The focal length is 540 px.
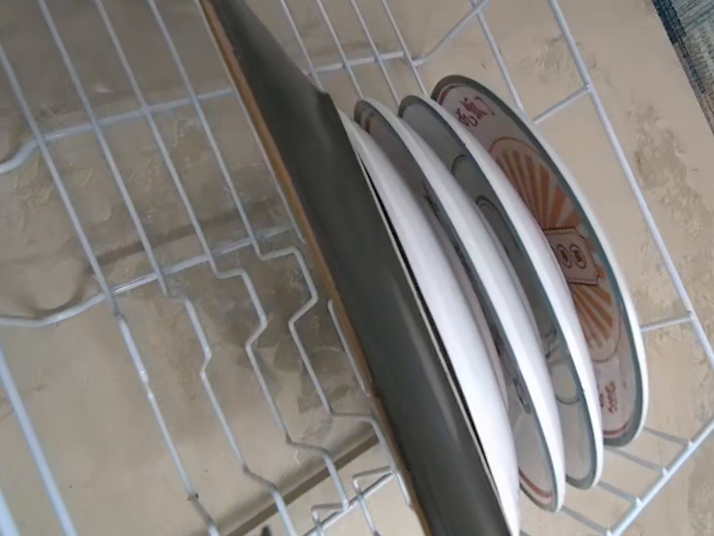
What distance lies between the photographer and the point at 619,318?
19.1 centimetres

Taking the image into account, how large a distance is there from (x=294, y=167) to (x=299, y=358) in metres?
0.218

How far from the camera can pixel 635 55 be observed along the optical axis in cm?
52.0

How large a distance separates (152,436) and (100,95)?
0.576 ft

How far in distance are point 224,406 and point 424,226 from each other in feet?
0.609

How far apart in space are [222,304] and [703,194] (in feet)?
1.589

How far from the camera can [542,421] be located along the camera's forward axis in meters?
0.172

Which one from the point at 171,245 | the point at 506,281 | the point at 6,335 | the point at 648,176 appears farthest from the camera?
the point at 648,176

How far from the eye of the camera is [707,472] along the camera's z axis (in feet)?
1.441

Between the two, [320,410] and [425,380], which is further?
[320,410]

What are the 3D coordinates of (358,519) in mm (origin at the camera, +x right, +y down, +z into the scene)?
(3, 138, 323)

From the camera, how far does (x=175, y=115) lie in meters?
0.334

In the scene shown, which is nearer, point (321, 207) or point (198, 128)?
point (321, 207)

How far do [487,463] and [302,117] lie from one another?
0.104m

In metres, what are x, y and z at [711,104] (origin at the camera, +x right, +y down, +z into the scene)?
(0.424, -0.182, 0.593)

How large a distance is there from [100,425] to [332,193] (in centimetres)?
21.4

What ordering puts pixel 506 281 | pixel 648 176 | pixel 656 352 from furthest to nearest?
pixel 648 176 → pixel 656 352 → pixel 506 281

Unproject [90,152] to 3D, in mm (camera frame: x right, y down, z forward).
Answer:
(-141, -58, 313)

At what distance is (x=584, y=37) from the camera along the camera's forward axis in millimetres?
494

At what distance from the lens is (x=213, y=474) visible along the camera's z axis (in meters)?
0.301

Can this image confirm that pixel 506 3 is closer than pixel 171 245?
No

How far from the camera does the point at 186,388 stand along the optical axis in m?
0.305

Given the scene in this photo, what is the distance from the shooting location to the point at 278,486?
1.020 ft
